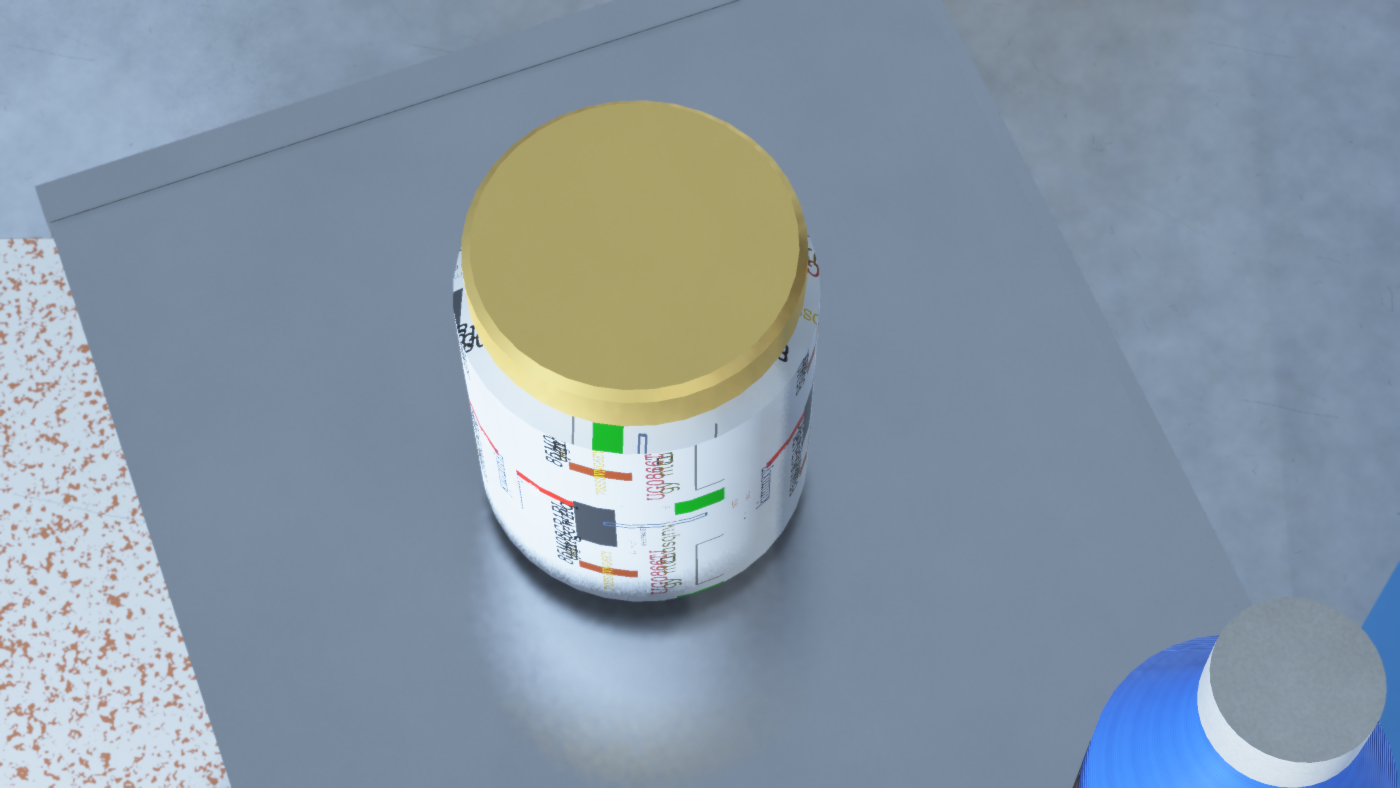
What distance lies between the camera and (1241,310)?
2.420 meters

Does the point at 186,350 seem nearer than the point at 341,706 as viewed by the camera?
No

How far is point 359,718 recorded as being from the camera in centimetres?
64.5

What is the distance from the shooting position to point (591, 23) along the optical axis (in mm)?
732

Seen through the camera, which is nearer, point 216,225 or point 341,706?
point 341,706

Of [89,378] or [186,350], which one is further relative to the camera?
[89,378]

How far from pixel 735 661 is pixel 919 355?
0.310ft

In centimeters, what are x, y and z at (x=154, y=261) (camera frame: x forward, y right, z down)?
(70.0, -14.0, -3.4)

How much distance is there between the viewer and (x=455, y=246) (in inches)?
27.63

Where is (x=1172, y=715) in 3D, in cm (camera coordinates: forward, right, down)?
(49.1, 8.5, 5.8)

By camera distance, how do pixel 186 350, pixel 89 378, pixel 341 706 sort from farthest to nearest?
pixel 89 378, pixel 186 350, pixel 341 706

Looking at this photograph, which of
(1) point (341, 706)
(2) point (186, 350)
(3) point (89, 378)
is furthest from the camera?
(3) point (89, 378)

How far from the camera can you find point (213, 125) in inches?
98.76

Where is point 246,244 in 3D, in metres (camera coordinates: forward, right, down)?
(0.702, -0.117, -0.038)

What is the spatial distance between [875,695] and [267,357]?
17.6 cm

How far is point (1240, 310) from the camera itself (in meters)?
2.420

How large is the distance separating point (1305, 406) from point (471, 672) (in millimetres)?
1824

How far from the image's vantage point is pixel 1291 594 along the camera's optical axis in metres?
2.298

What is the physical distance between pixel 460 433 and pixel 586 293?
116mm

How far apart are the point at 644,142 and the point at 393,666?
147 mm

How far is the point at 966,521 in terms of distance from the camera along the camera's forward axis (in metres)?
0.667

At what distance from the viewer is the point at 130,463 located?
0.674 meters

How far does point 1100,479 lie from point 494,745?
0.162m
